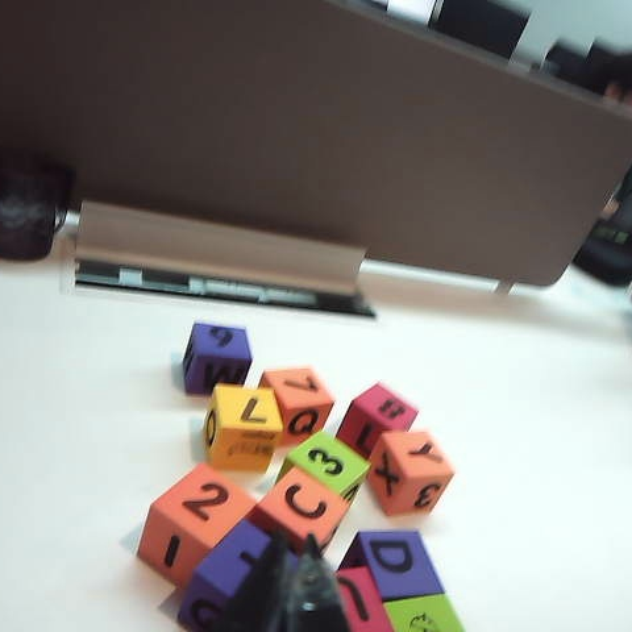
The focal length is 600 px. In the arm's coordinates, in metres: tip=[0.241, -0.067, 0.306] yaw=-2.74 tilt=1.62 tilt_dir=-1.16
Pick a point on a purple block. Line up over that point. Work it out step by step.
Purple block: at (396, 558)
Where the gripper would land: below the image
Offset right in the image ≈ 0.112 m
Offset up in the image ≈ 0.226 m
Image right, in the arm's axes = (cos(yaw), sin(yaw)) = (cos(-2.74), sin(-2.74)) = (-0.920, -0.391)
Image up, in the arm's axes = (-sin(yaw), cos(yaw)) = (0.391, -0.920)
Move = offset right × image right + offset up × image up = 0.112 × (-0.920, -0.391) + 0.226 × (0.391, -0.920) = (-0.015, -0.252) m
Goal = tip + move = (0.241, -0.067) + (-0.015, -0.252) = (0.226, -0.319) m
Length of the move = √((-0.015)² + (-0.252)²) = 0.252 m
Lined up to begin with (within 0.02 m)? 0.252 ≥ 0.02, so no
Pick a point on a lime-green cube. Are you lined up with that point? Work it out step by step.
Lime-green cube: at (323, 454)
Where the gripper would land: below the image
Offset right in the image ≈ 0.054 m
Offset up in the image ≈ 0.305 m
Image right, in the arm's axes = (cos(yaw), sin(yaw)) = (cos(-2.74), sin(-2.74)) = (-0.920, -0.391)
Image up, in the arm's axes = (-sin(yaw), cos(yaw)) = (0.391, -0.920)
Move = offset right × image right + offset up × image up = 0.054 × (-0.920, -0.391) + 0.305 × (0.391, -0.920) = (0.070, -0.302) m
Goal = tip + move = (0.241, -0.067) + (0.070, -0.302) = (0.311, -0.369) m
Length of the move = √(0.070² + (-0.302)²) = 0.310 m
Lined up (within 0.02 m)? 0.310 ≥ 0.02, so no
